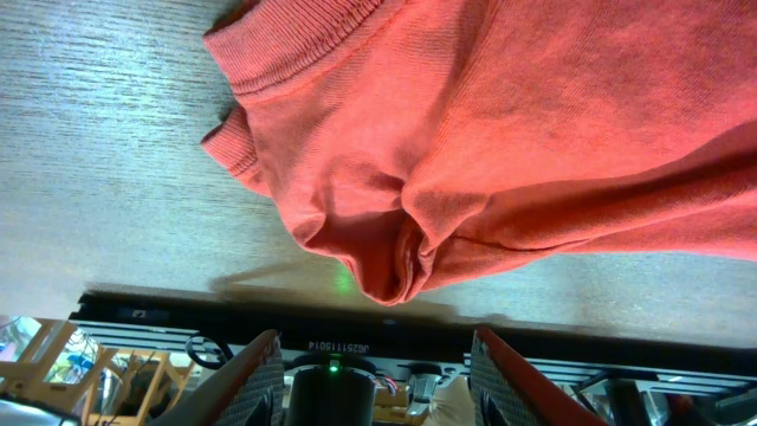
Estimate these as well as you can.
- How far forward must the end effector still travel before its fingertips draw even with the cloth seen at x=471, y=136? No need to be exact. Answer in a sentence.
- I'd say 3 in.
- For this frame, decide whether the end effector is aligned with the cloth seen at x=471, y=136 to within 1.5 in. (Y/N)
- N.
